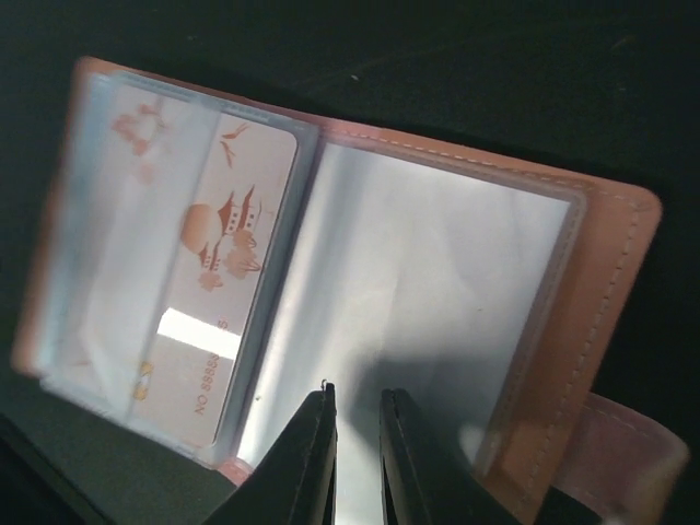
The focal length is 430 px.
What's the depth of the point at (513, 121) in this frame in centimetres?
That's 9.3 cm.
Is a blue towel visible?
nope
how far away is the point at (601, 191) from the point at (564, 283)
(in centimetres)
It's about 1.9 cm.
